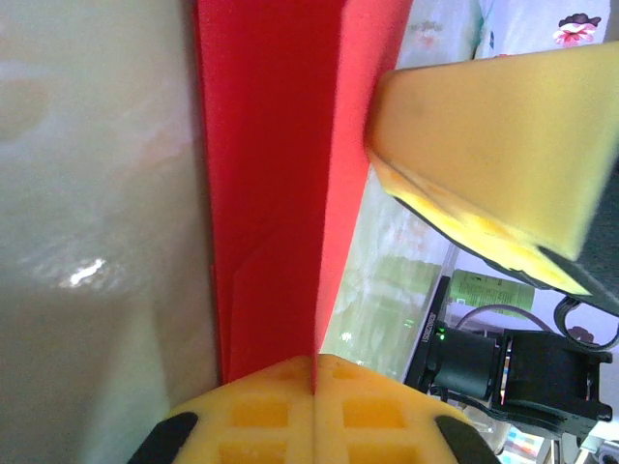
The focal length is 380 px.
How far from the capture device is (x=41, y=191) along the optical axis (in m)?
0.041

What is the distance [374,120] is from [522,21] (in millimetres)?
556

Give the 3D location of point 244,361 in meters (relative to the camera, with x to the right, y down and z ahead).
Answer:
(-0.013, 0.026, 0.077)

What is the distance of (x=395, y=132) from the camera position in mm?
68

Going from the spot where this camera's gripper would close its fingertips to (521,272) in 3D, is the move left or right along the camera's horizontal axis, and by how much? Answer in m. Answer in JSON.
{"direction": "right", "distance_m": 0.054}

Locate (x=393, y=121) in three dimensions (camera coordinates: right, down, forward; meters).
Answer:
(0.015, -0.020, 0.067)

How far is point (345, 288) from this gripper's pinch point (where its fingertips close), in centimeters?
4.6

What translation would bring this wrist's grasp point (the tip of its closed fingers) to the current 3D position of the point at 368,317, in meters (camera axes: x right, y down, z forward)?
(0.027, 0.010, 0.083)

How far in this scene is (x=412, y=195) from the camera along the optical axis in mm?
87

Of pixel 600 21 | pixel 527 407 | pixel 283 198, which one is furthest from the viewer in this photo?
pixel 600 21

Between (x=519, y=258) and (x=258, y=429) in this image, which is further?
(x=519, y=258)

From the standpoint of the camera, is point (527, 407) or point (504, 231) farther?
point (527, 407)

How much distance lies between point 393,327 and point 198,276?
0.638ft

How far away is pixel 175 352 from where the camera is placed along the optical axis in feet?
0.211

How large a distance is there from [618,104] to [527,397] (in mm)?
342

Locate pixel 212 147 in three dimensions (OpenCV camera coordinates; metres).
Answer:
(-0.015, -0.013, 0.058)

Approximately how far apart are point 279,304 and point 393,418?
2.9 cm

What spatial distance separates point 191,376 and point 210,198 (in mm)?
33

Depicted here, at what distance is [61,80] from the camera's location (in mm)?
40

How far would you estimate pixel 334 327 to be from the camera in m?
0.136

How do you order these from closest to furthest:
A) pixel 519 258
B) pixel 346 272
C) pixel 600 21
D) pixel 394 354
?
1. pixel 519 258
2. pixel 346 272
3. pixel 394 354
4. pixel 600 21

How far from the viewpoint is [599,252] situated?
0.064 metres

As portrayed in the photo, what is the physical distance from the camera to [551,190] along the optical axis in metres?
0.061

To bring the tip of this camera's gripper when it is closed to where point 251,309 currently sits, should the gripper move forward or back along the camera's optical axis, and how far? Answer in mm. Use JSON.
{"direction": "back", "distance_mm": 23}

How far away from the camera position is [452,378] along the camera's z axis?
36.8cm

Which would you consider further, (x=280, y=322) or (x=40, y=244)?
(x=280, y=322)
